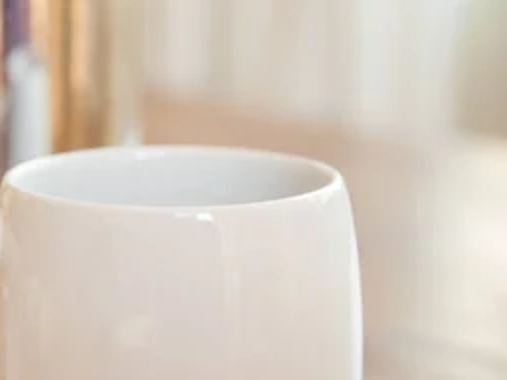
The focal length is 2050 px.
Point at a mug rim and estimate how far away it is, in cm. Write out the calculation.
Pixel: (157, 153)
Edge pixels: (5, 177), (341, 177)
Size in pixels = 341 − 5 = 336 px
True size ≈ 8.2 cm
Depth = focal length × true size ÷ size in pixels = 2050 × 8.2 ÷ 336 = 50.0 cm
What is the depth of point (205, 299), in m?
0.46
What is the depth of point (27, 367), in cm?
47.7
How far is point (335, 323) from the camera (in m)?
0.48
